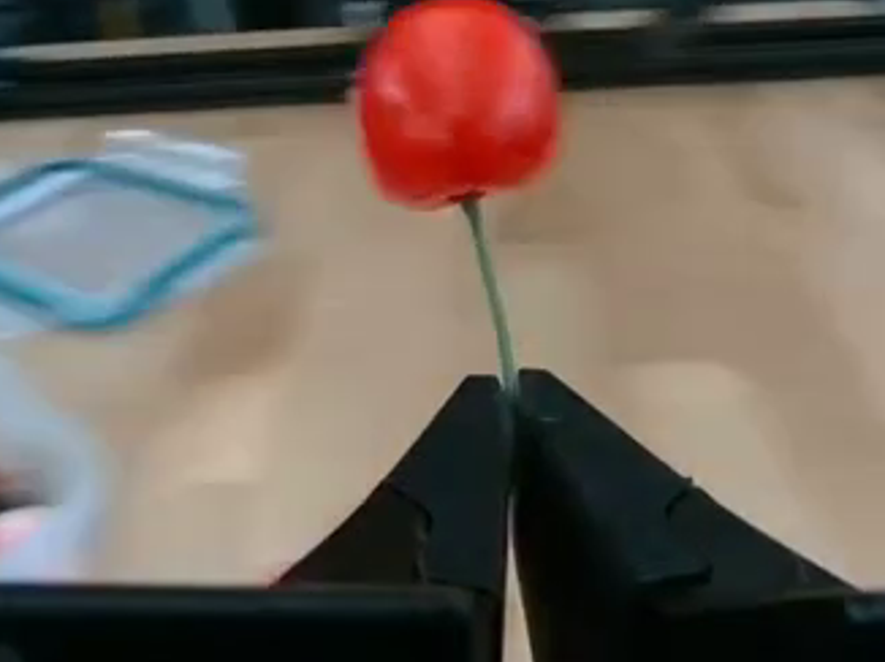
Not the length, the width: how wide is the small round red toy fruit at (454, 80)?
2 cm
